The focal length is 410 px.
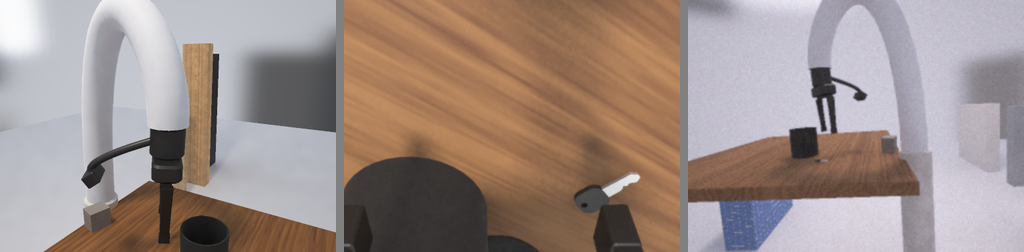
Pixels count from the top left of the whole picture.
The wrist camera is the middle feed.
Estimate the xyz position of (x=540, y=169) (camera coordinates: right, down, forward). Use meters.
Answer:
(0.016, 0.024, 0.233)

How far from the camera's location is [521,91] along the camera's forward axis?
201mm

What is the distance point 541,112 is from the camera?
210 millimetres

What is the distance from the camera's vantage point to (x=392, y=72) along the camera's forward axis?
19.0 cm

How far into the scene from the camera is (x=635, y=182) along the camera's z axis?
0.24 m

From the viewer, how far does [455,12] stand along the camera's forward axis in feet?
0.57

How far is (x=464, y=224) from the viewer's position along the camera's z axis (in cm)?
20.3

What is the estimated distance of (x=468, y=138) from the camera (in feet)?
0.71

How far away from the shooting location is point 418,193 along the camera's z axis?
0.660ft

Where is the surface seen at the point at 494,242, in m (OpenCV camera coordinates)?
(-0.010, 0.065, 0.232)

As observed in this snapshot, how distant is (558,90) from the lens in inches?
7.98
